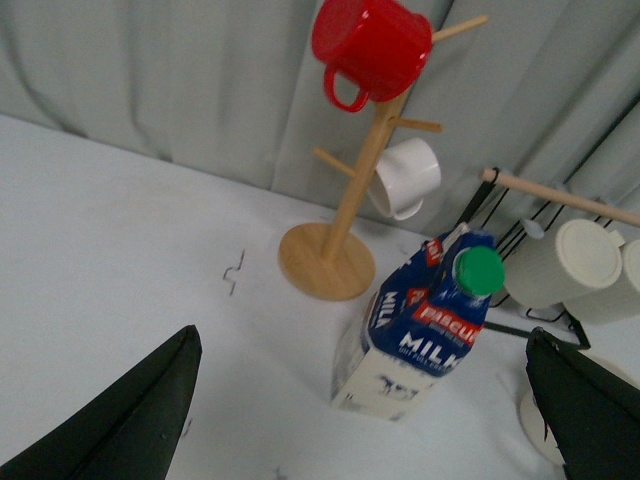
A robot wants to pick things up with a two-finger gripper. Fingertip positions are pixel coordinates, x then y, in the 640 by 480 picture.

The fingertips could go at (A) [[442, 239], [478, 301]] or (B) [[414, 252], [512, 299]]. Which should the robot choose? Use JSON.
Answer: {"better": "B", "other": "too_narrow"}

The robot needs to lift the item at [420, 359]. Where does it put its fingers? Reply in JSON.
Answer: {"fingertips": [[435, 226], [488, 319]]}

